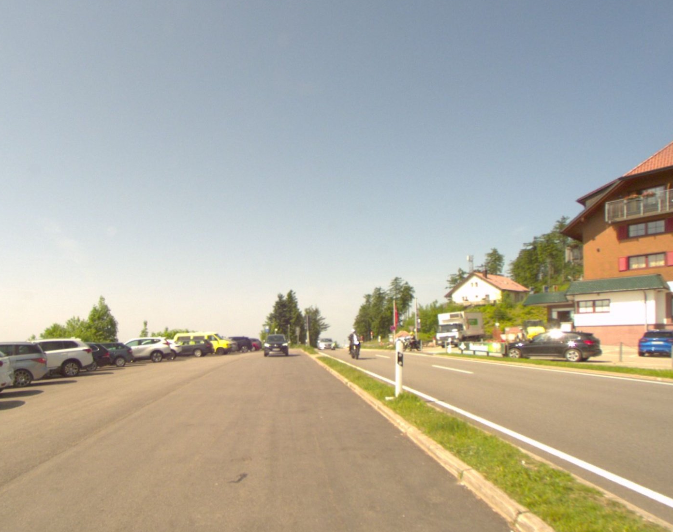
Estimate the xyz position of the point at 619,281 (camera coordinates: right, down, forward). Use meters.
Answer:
(23.96, 2.01, 45.54)

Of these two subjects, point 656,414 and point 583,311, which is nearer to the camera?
point 656,414

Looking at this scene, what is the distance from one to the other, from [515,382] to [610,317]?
119 feet

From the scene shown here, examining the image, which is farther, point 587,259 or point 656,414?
point 587,259

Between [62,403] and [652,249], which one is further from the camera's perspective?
[652,249]

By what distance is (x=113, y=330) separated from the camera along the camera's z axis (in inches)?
1233

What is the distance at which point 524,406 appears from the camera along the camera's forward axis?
9.89 metres

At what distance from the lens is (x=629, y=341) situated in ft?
146

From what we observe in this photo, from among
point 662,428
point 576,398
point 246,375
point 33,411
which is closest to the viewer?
point 662,428

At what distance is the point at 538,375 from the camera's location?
1738 cm

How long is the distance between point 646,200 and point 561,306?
45.4 ft

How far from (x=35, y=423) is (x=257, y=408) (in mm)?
4597

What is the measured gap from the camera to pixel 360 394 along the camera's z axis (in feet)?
35.1

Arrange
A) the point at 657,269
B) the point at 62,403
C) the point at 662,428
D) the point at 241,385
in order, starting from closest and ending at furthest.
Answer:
the point at 662,428 < the point at 62,403 < the point at 241,385 < the point at 657,269

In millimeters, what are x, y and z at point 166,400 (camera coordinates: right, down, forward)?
(-4339, 3363, 10136)

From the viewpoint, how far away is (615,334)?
45303 mm

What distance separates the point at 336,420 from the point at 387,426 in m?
1.10

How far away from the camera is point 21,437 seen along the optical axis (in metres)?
6.16

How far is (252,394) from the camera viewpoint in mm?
11618

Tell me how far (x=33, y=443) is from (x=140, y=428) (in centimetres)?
173

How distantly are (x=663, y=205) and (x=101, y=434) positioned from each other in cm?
4909

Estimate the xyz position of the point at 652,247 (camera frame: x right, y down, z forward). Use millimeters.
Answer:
(26409, -877, 46012)

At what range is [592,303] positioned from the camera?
154 ft
